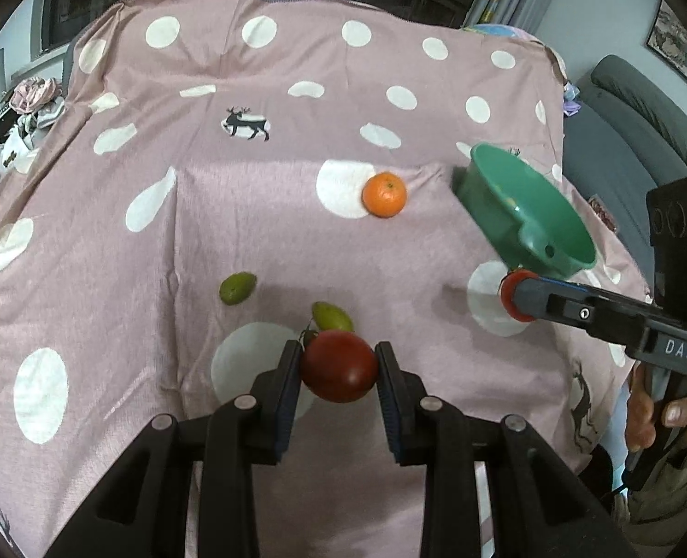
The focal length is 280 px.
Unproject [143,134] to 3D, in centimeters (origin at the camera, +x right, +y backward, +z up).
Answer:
(-25.6, -25.9, 18.5)

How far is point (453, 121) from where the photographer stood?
0.520 m

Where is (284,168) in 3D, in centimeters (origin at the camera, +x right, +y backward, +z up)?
(-5.5, -24.4, 10.2)

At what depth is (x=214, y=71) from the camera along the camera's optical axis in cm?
38.2

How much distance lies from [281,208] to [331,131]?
0.636 ft

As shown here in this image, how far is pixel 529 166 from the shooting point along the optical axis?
329 mm

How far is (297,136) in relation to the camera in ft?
1.090

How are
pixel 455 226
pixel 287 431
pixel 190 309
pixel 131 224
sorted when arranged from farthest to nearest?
pixel 455 226 > pixel 131 224 > pixel 190 309 > pixel 287 431

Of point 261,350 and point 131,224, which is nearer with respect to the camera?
point 261,350

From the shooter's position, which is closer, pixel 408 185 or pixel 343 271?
pixel 343 271

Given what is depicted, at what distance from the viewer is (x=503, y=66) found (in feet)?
1.580

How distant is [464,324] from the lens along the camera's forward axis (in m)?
0.215

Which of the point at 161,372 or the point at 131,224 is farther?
the point at 131,224

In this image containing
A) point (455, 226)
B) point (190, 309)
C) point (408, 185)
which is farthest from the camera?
point (408, 185)

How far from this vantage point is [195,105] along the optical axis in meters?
0.329

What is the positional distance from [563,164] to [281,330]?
87.5 centimetres

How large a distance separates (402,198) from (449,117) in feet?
1.372

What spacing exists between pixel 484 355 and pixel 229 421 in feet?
0.647

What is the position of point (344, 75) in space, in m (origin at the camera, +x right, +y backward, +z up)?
(0.002, -0.458, 0.406)

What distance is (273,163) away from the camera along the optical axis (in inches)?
9.44

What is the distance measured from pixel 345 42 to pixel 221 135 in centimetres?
37.3

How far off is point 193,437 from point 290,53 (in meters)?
0.594

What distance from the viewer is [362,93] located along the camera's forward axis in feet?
1.523
